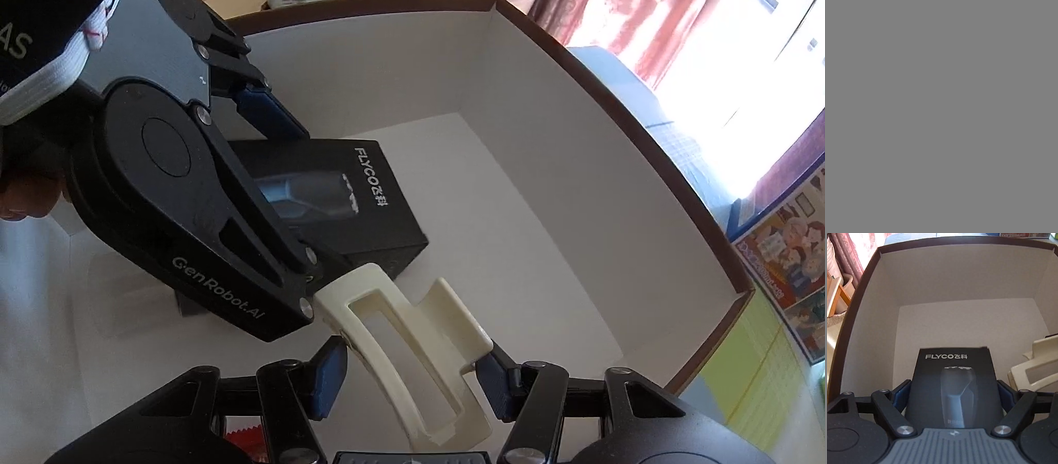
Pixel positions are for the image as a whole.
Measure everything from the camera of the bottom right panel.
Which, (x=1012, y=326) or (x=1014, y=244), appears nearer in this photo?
(x=1014, y=244)

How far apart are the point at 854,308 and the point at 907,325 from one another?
0.120 meters

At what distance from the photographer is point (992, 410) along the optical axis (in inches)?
5.02

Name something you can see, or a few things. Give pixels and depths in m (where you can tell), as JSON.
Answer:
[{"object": "black FLYCO shaver box", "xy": [954, 375], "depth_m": 0.153}, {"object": "clip", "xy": [1047, 367]}]

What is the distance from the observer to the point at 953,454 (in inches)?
1.85

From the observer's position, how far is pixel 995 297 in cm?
25.4

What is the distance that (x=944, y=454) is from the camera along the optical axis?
4.7 cm

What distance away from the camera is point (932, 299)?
256 millimetres

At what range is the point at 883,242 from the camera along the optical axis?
1.126 meters

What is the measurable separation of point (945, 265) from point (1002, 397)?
0.172 meters

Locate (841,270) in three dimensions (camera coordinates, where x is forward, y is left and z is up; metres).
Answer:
(1.152, 0.916, 0.675)

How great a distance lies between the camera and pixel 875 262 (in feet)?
0.536

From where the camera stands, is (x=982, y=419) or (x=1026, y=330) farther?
(x=1026, y=330)

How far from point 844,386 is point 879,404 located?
46mm

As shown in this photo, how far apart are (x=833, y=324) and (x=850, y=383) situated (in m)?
0.692

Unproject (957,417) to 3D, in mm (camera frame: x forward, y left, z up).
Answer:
(126, -11, -56)

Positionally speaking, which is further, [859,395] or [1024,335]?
[1024,335]

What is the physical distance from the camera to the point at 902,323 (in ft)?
0.819
